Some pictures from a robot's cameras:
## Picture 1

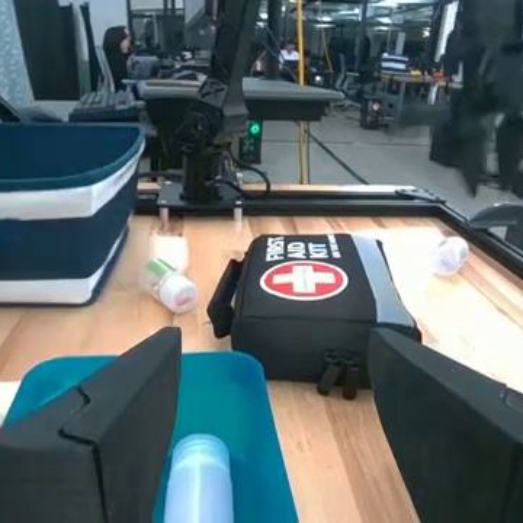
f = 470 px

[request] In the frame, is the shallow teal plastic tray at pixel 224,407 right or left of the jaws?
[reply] left
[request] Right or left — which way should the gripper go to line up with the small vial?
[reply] left
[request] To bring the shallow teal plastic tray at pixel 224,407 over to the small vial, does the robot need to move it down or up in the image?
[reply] up
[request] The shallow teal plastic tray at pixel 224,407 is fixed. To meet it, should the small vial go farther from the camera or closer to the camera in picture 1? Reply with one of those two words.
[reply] closer
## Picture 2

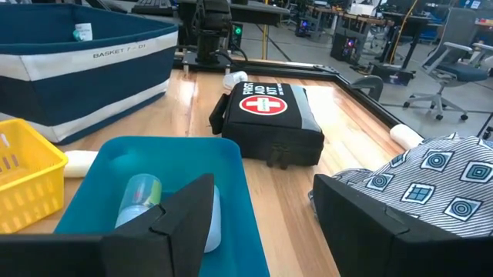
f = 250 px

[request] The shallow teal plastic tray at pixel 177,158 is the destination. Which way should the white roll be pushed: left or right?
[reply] left
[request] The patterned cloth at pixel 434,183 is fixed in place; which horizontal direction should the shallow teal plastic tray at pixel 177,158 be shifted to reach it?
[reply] right
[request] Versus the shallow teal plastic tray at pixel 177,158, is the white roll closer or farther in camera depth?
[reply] farther
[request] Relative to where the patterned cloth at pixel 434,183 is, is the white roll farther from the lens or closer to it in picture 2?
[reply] farther
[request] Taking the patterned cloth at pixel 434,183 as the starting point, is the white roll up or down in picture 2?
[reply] up
